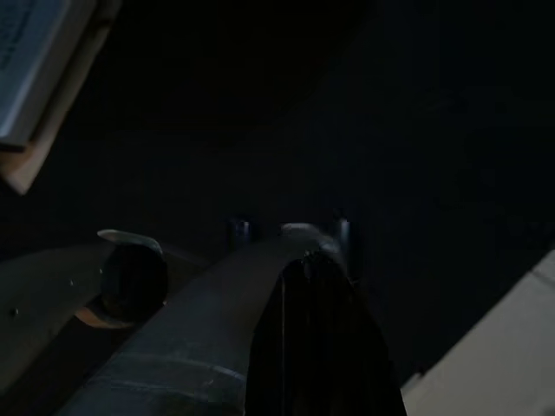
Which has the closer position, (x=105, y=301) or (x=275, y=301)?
(x=275, y=301)

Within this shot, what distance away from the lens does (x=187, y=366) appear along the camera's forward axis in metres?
0.114

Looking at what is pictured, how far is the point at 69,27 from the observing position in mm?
736

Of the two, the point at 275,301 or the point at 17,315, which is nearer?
the point at 275,301

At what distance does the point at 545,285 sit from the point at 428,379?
0.261 m

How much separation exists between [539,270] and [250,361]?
70.7 centimetres

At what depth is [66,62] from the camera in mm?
781

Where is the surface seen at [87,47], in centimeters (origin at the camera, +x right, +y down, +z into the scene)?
(-42.6, -34.9, 78.6)

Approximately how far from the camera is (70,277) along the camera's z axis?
30.6 centimetres

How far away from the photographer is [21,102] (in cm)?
77.3

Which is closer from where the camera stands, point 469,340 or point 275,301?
point 275,301

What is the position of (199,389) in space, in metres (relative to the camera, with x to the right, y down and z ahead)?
(-0.024, 0.058, 0.108)

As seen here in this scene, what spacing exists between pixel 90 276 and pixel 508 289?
2.152 feet

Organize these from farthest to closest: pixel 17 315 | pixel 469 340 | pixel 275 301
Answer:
pixel 469 340, pixel 17 315, pixel 275 301

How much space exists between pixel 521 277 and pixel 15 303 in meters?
0.719

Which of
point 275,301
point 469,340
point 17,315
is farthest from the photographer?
point 469,340

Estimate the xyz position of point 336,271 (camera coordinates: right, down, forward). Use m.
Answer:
(0.016, 0.018, 0.093)

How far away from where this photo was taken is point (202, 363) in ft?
0.371

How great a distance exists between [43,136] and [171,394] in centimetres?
92.2

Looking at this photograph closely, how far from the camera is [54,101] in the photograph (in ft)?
2.704

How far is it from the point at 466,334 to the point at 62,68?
99.5 cm

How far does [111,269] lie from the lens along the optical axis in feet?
1.015

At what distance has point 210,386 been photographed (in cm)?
10.8
